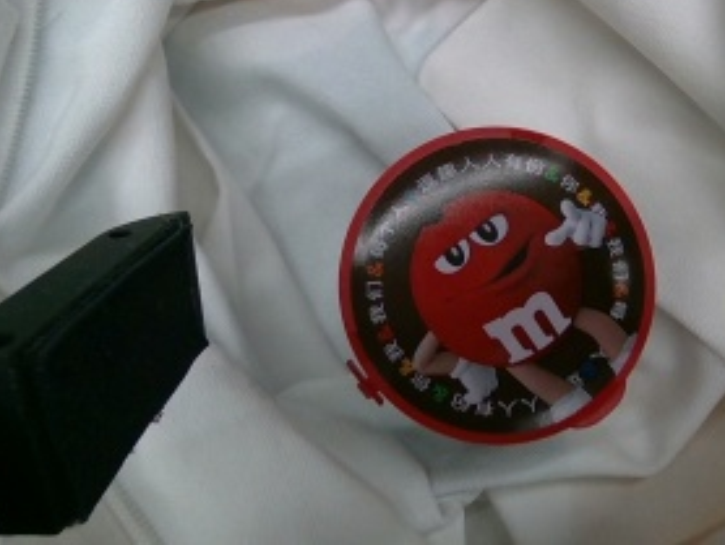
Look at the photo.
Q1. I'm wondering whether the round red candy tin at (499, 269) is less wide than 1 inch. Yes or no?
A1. No.

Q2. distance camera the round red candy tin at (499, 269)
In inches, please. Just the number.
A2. 4.4

